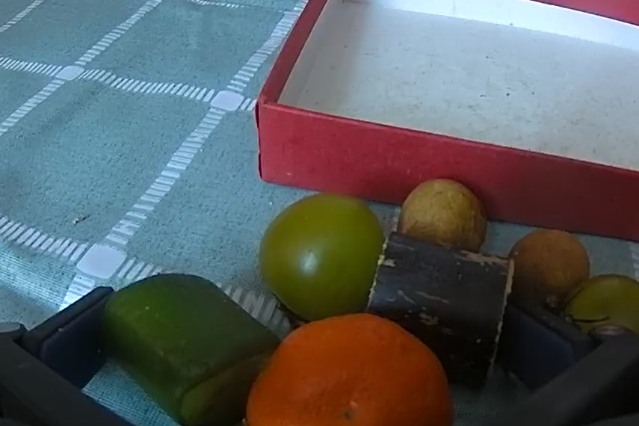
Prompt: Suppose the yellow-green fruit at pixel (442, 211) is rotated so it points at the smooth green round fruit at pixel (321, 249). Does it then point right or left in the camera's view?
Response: left

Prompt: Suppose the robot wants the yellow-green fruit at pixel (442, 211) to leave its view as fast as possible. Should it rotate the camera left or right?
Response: left

